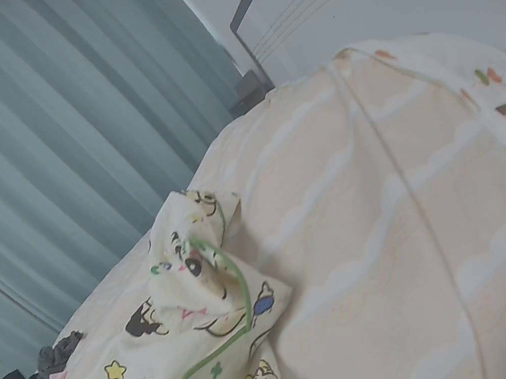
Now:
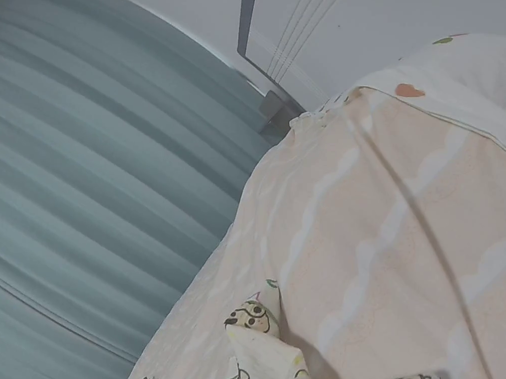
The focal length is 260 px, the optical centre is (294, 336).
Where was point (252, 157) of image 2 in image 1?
[218, 134]
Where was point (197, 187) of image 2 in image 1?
[158, 153]
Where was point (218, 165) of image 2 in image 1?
[184, 135]
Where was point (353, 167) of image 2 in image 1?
[329, 100]
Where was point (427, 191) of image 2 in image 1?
[388, 116]
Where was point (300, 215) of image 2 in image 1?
[273, 133]
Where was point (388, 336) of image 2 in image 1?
[347, 208]
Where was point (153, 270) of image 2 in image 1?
[96, 231]
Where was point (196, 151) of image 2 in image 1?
[165, 116]
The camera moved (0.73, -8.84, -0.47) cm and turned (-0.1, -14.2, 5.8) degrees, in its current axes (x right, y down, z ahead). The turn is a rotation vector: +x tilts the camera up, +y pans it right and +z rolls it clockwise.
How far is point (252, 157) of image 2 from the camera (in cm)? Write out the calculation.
In image 1: (218, 134)
Lens distortion: too large to triangulate
Depth by eye: about 122.4 cm
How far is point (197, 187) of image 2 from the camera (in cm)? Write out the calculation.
In image 1: (158, 153)
Lens distortion: too large to triangulate
Depth by eye: about 117.4 cm
